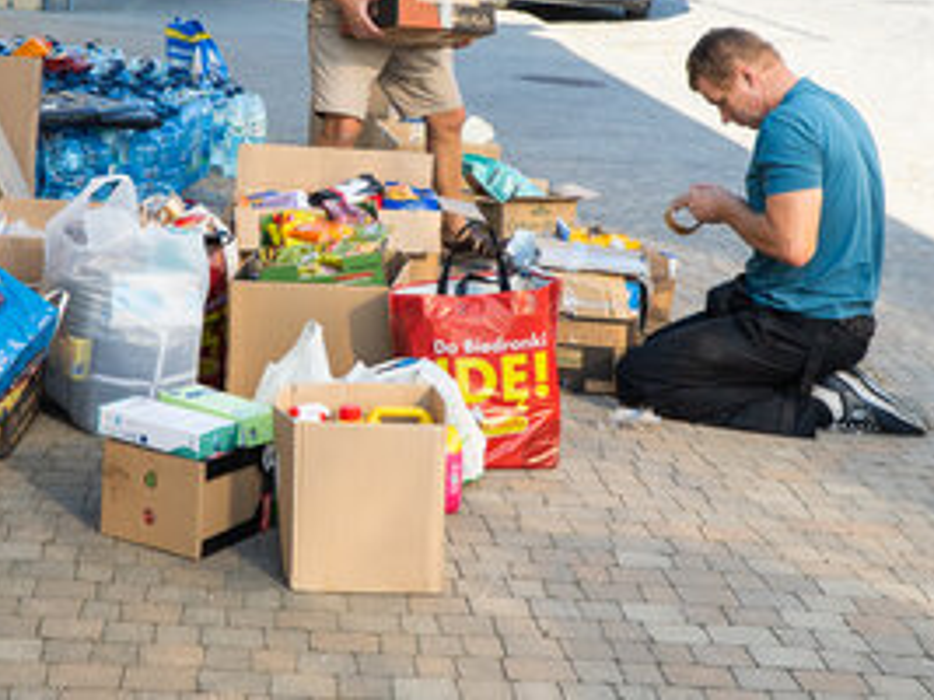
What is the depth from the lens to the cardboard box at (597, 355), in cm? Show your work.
Edge pixels: (557, 338), (638, 338)
Physical size across the view: about 27.9 cm
Size in the image = 638 - 557 = 81 px
Focal length: about 1700 px
Distance = focal length * physical size / size in the image = 1700 * 27.9 / 81 = 585.6 cm
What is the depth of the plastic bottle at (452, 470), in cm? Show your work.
Edge pixels: (455, 428), (453, 514)
Physical size across the view: about 23.6 cm
Size in the image = sqrt((455 - 453)^2 + (514 - 428)^2) = 86 px
Distance = focal length * physical size / size in the image = 1700 * 23.6 / 86 = 466.5 cm
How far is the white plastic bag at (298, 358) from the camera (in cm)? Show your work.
Edge pixels: (323, 328), (255, 400)
Physical size across the view: about 28.4 cm
Size in the image = sqrt((323 - 255)^2 + (400 - 328)^2) = 99 px
Distance = focal length * physical size / size in the image = 1700 * 28.4 / 99 = 487.7 cm
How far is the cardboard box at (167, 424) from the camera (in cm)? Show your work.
Edge pixels: (99, 411), (235, 443)
Physical size across the view: about 35.8 cm
Size in the image = sqrt((235 - 99)^2 + (443 - 411)^2) = 140 px
Distance = focal length * physical size / size in the image = 1700 * 35.8 / 140 = 434.7 cm
